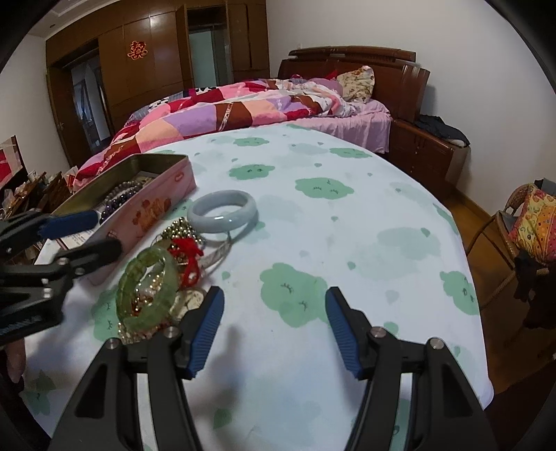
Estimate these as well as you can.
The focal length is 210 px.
> Depth reading at the pink tin at x=146, y=204 in centimetres? Roughly is fine. Write numbers in words.
Twenty-one centimetres
> Depth reading at point x=397, y=211 in centimetres? Roughly is fine. Write numbers in words.
Twenty centimetres
> Depth reading at point x=331, y=63 in centimetres? Roughly is fine. Write numbers in words.
One hundred fifty-two centimetres
> Depth reading at point x=403, y=114 in centimetres? Roughly is fine. Write numbers in words.
One hundred fifteen centimetres
> Depth reading at point x=225, y=289 in centimetres? Roughly is fine. Write numbers in words.
Sixteen centimetres
